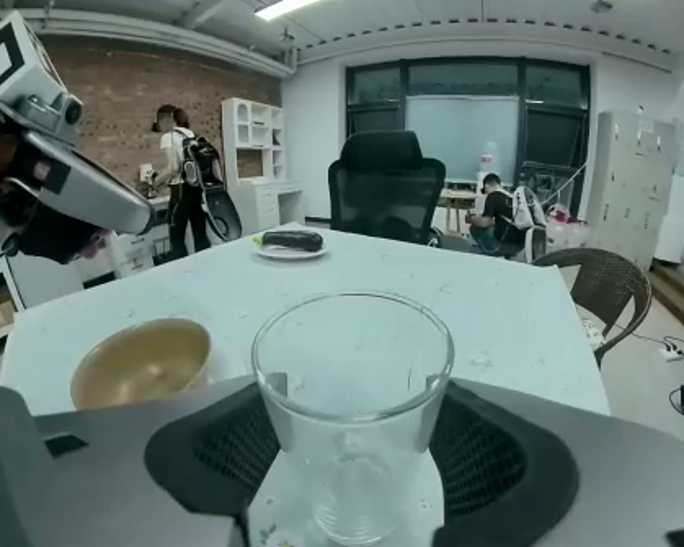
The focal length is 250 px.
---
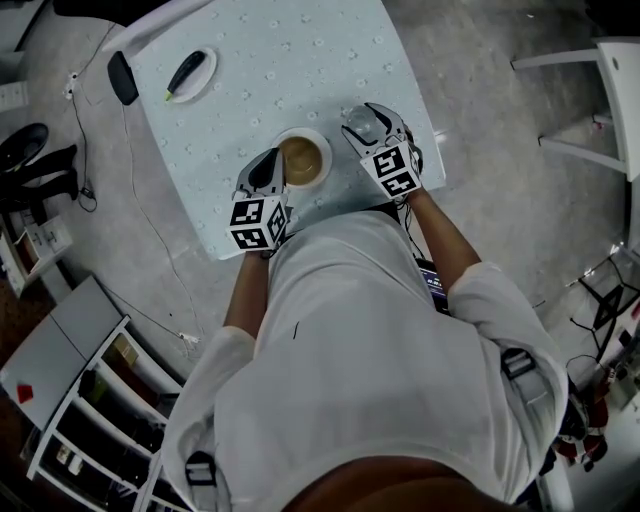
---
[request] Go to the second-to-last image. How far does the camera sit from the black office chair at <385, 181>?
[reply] Roughly 0.97 m.
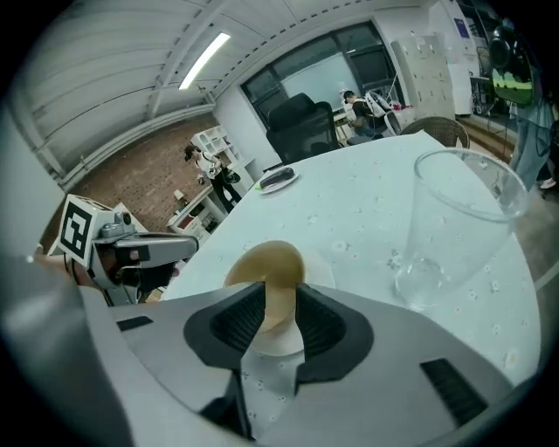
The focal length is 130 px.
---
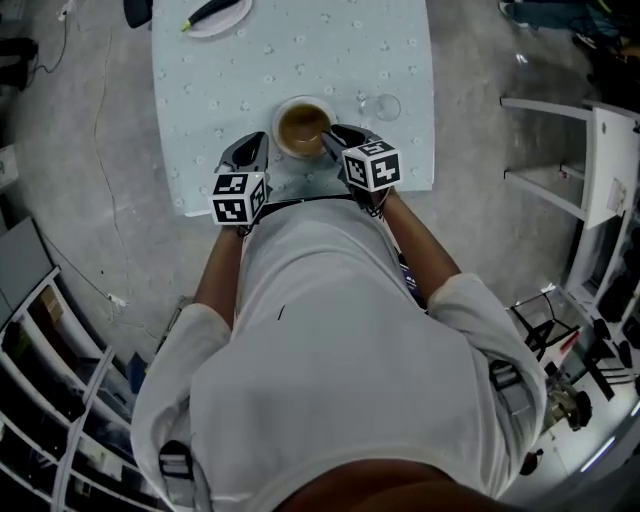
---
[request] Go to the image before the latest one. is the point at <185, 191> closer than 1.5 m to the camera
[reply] No.
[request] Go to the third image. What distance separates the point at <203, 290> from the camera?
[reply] It's about 0.25 m away.
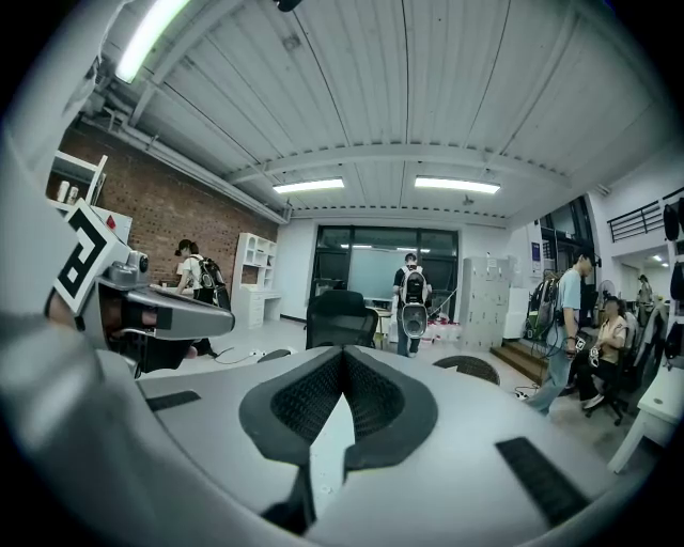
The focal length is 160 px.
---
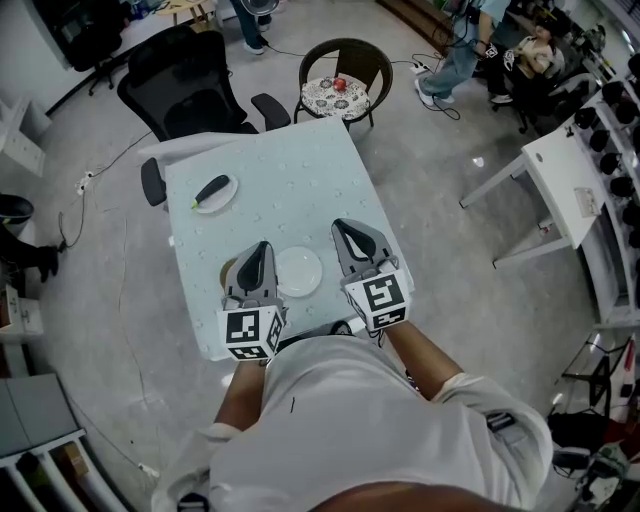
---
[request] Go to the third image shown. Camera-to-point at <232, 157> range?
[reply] I'd estimate 3.39 m.
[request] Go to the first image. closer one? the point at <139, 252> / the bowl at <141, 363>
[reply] Going with the bowl at <141, 363>.
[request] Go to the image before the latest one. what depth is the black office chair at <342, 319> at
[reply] 1.09 m from the camera.
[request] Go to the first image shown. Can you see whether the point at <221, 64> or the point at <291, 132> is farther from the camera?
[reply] The more distant is the point at <291, 132>.
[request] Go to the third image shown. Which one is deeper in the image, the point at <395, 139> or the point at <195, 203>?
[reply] The point at <195, 203> is further away.
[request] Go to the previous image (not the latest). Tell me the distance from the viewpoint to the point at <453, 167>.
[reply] Approximately 1.84 m.
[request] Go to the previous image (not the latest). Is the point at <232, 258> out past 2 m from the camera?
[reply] Yes.
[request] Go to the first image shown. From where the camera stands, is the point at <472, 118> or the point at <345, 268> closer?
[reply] It looks like the point at <345, 268> is nearer.
